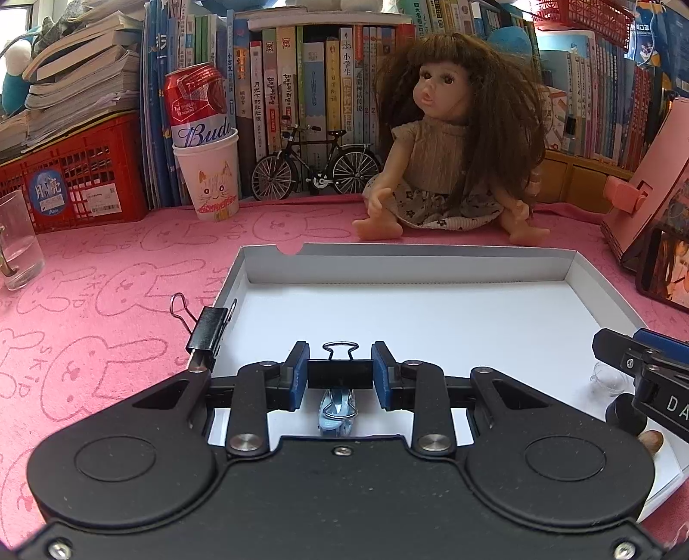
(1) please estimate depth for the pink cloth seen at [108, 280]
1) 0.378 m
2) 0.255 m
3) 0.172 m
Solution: 2
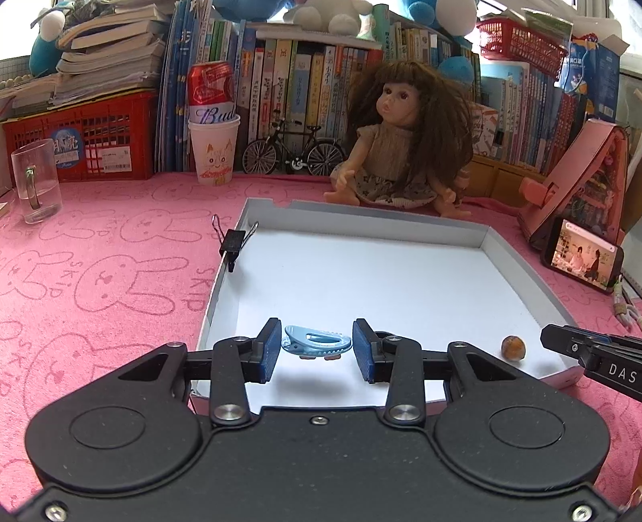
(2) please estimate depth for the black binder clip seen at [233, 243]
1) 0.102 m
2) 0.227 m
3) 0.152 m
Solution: 2
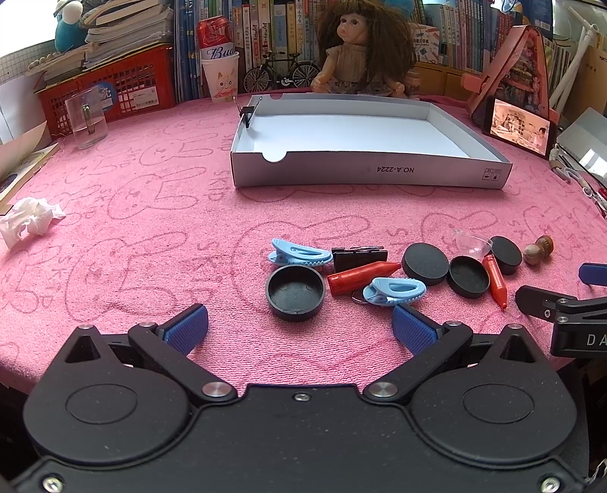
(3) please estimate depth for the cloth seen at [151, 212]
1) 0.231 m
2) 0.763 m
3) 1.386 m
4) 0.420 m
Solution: 1
